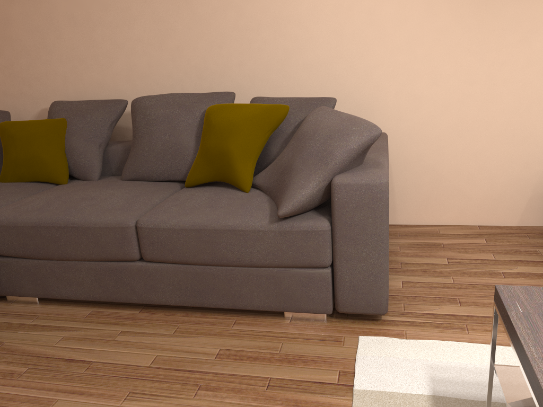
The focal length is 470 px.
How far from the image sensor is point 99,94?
385 centimetres

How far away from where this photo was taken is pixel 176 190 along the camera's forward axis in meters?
2.99

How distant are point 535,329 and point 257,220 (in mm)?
1325

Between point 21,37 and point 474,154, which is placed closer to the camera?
point 474,154

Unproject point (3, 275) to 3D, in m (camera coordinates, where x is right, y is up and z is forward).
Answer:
(-1.58, -0.43, 2.77)

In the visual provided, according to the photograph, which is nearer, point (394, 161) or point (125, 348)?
point (125, 348)

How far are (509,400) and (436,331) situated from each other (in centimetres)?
83

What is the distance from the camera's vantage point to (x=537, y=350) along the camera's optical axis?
1.19 meters

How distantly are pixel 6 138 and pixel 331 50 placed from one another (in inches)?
95.3

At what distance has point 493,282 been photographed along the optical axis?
266cm

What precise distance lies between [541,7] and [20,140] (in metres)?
3.60

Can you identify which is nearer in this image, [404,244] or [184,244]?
[184,244]

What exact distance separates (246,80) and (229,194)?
49.2 inches

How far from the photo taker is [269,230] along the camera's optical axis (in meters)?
2.28

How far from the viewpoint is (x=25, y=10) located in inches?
149

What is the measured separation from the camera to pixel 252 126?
8.84ft

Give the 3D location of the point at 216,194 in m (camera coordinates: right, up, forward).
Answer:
(-0.32, 0.05, 2.71)

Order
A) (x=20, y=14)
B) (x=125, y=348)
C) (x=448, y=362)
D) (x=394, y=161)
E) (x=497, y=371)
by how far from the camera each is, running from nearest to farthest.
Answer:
1. (x=497, y=371)
2. (x=448, y=362)
3. (x=125, y=348)
4. (x=394, y=161)
5. (x=20, y=14)

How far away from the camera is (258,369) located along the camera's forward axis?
6.80 ft

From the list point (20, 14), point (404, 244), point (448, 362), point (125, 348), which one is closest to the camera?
point (448, 362)

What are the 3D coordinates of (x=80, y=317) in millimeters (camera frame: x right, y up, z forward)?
(-1060, -636, 2616)

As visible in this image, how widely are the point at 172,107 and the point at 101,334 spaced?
150 centimetres

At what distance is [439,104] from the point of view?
10.8 feet
